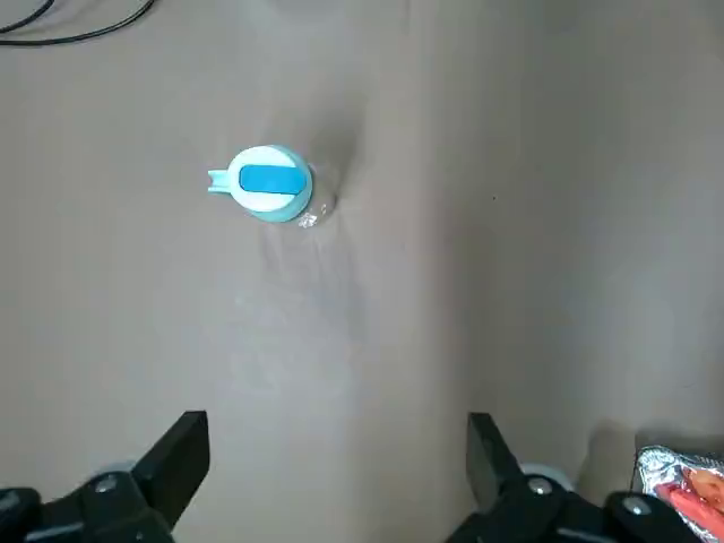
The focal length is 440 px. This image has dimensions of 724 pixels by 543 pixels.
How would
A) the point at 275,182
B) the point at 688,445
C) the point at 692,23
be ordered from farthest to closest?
1. the point at 688,445
2. the point at 692,23
3. the point at 275,182

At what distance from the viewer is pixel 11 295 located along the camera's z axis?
570mm

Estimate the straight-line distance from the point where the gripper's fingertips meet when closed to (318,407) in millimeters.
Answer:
442

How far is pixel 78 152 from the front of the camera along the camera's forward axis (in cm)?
54.9

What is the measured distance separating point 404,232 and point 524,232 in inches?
5.93

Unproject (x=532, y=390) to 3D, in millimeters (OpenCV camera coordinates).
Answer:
(220, 148, 571)

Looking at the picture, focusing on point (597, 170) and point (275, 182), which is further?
point (597, 170)

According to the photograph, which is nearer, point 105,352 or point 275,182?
point 275,182

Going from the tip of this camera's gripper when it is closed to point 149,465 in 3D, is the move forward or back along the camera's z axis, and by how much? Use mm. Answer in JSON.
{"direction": "back", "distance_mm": 48}

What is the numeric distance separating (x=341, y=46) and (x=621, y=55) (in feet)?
1.115

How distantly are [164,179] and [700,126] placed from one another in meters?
0.667

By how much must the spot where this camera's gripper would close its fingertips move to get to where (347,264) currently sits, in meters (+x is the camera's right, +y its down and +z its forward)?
(-0.012, -0.068, 0.402)

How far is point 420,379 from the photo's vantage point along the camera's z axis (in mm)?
572

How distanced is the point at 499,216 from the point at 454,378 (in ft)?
0.706

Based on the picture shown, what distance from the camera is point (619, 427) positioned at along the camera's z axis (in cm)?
57.3

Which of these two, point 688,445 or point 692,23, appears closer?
point 692,23

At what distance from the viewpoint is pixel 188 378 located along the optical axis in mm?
577

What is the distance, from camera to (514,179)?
54.4 cm

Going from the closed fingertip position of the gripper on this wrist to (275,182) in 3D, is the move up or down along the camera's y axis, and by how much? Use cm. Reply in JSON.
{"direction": "up", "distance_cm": 12.7}

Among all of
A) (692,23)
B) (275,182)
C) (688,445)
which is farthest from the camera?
(688,445)

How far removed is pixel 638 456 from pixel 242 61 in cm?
71.2

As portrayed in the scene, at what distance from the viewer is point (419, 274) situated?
21.97 inches

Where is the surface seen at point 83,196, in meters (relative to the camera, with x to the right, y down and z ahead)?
(-0.358, -0.104, 0.555)

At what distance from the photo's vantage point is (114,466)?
591 millimetres

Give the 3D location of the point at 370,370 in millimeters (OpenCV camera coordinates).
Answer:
(8, 121, 572)

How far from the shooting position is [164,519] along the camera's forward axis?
11.1 centimetres

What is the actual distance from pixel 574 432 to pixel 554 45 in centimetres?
49.0
